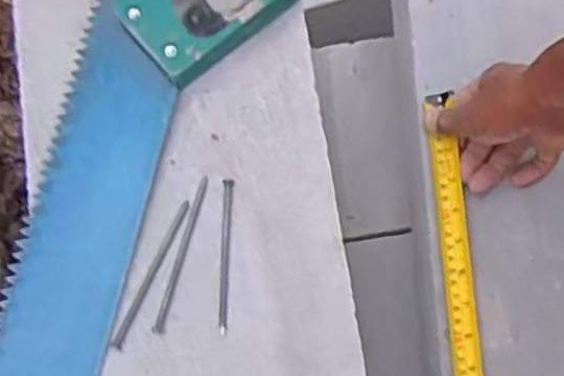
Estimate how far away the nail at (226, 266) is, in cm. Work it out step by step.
Opposite edges: (228, 178), (222, 334)
Physical size ≈ 10.3 cm
Size in the image = √((228 - 222)² + (334 - 178)²) = 156 px
Focal length ≈ 720 px
Distance = focal length × physical size / size in the image = 720 × 10.3 / 156 = 47.5 cm
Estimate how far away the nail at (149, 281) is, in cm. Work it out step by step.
Opposite edges: (186, 200), (115, 348)
Physical size ≈ 10.8 cm
Size in the image = √((186 - 115)² + (348 - 200)²) = 164 px
Distance = focal length × physical size / size in the image = 720 × 10.8 / 164 = 47.4 cm
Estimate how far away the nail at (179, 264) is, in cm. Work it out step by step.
Opposite edges: (205, 176), (156, 334)
Physical size ≈ 10.8 cm
Size in the image = √((205 - 156)² + (334 - 176)²) = 165 px
Distance = focal length × physical size / size in the image = 720 × 10.8 / 165 = 47.1 cm
